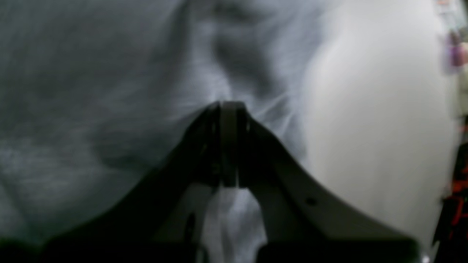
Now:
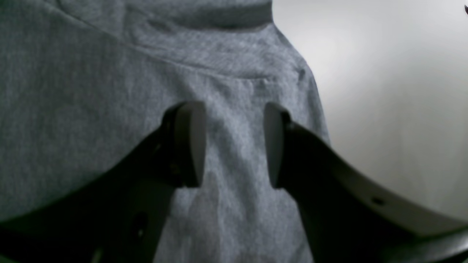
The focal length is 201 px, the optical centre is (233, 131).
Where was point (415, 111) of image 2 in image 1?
[381, 152]
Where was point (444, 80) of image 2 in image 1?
[406, 118]
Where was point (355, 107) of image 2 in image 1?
[333, 154]
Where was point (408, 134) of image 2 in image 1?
[373, 177]
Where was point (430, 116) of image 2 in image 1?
[391, 156]
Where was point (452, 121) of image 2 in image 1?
[406, 158]
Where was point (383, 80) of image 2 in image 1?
[361, 120]
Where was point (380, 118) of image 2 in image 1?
[353, 163]
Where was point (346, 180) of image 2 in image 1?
on the gripper
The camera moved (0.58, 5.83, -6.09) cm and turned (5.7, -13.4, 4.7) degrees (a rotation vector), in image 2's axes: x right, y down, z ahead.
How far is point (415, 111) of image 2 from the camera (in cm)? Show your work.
In image 1: (381, 152)
Lens distortion: small
Corrected for the turn = (381, 152) rotated by (-5.7, 13.4, -4.7) degrees = (476, 163)
Disparity in x = 476 - 415 = 61 px
Pixels from centre = 476 - 233 = 243 px
Depth = (focal length * move right - pixels from centre * move ahead) / disparity = (201 * 0.58 - 243 * (-6.09)) / 61 = (116.58 - (-1479.87)) / 61 = 1596.45 / 61 = 26.2 cm
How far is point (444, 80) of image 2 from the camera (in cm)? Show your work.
In image 1: (406, 118)
Lens distortion: small
Corrected for the turn = (406, 118) rotated by (-5.7, 13.4, -4.7) degrees = (508, 117)
Disparity in x = 508 - 444 = 64 px
Pixels from centre = 508 - 233 = 275 px
Depth = (focal length * move right - pixels from centre * move ahead) / disparity = (201 * 0.58 - 275 * (-6.09)) / 64 = (116.58 - (-1674.75)) / 64 = 1791.33 / 64 = 28.0 cm
